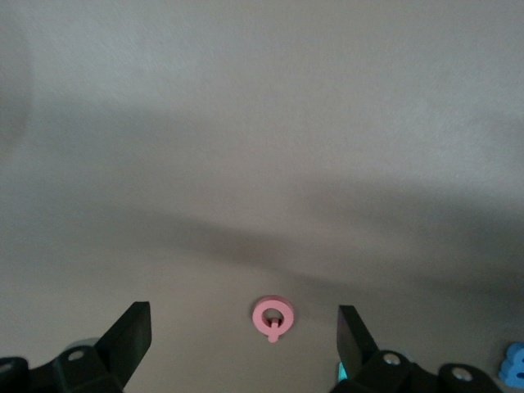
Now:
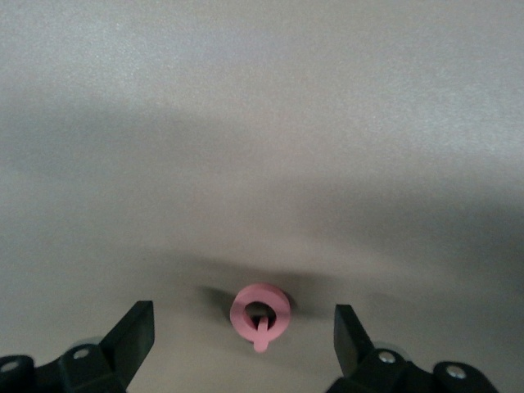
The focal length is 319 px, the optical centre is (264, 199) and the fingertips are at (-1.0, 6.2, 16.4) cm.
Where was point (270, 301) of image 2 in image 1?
[280, 307]
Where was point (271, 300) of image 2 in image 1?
[280, 307]
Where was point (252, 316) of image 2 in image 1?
[266, 317]
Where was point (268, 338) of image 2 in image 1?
[279, 332]
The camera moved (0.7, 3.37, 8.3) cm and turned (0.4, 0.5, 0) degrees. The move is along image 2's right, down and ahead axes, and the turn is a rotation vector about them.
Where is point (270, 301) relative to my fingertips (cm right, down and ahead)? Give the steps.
Match in image 1: (280, 307)
Lens distortion: small
With the camera's turn undone = (280, 307) rotated by (-0.4, -0.5, 0) degrees = (277, 309)
Disparity in y = 309 − 301 = 8 px, too small to triangulate
Depth by eye ≈ 16.9 cm
Right of the camera = (x − centre x) × depth ÷ focal length = (270 − 264) × 16.9 ÷ 319 = 0.3 cm
Down from the camera = (y − centre y) × depth ÷ focal length = (301 − 199) × 16.9 ÷ 319 = 5.4 cm
Offset = (right, down, depth) − fingertips = (0.3, 5.4, 16.9) − (-1.0, 6.2, 16.4) = (1.3, -0.8, 0.5) cm
Between the fingers? maybe
